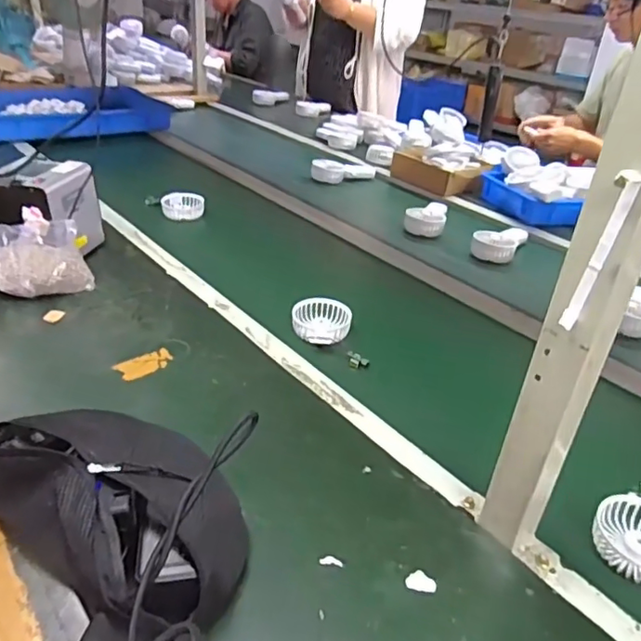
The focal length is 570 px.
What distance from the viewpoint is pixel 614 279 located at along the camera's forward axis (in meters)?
0.385

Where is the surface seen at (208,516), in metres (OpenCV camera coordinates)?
(-0.095, 0.166, 0.480)

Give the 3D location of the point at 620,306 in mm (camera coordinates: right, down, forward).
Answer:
(213, -10, 403)

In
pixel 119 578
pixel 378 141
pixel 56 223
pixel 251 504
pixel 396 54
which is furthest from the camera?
pixel 396 54

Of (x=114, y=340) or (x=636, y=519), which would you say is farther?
(x=114, y=340)

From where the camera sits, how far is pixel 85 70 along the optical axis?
2.198 m

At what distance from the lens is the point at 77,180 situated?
87.6 centimetres

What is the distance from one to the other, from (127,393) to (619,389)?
0.663 m

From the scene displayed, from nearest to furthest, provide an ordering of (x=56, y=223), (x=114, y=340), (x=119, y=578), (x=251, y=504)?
(x=119, y=578) < (x=251, y=504) < (x=114, y=340) < (x=56, y=223)

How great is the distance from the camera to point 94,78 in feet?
7.304

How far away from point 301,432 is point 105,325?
0.347 metres

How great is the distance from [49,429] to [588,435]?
2.476 ft

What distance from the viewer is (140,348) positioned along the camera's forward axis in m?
0.761

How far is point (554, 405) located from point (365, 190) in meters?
1.136

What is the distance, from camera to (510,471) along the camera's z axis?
0.496 m

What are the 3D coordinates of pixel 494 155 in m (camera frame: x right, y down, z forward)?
(0.514, -0.486, 1.670)

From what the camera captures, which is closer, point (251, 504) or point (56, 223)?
point (251, 504)

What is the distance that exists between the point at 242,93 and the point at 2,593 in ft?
8.324

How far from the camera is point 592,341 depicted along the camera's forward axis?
0.410 metres

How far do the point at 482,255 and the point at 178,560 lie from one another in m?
0.880

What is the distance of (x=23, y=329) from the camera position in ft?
2.617

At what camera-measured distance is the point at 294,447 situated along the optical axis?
62.3 cm

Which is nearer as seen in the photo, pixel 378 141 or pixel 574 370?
pixel 574 370
